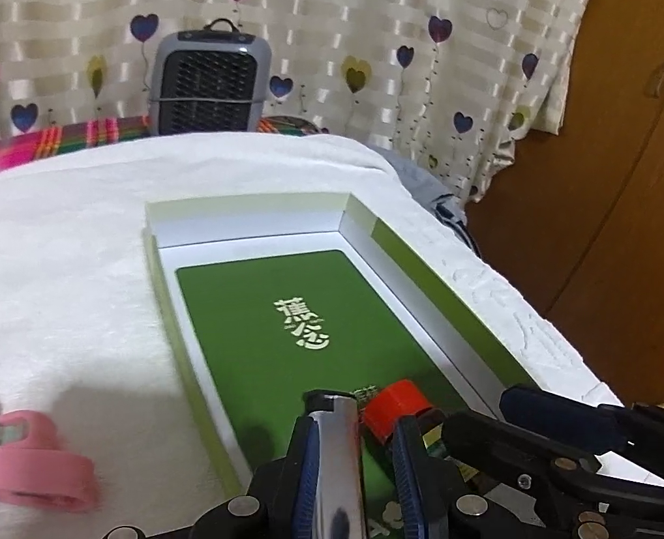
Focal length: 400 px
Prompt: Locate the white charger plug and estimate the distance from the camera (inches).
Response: Not in view.

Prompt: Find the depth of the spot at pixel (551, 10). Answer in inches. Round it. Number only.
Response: 26

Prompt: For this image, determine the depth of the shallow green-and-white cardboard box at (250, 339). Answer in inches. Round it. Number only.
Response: 8

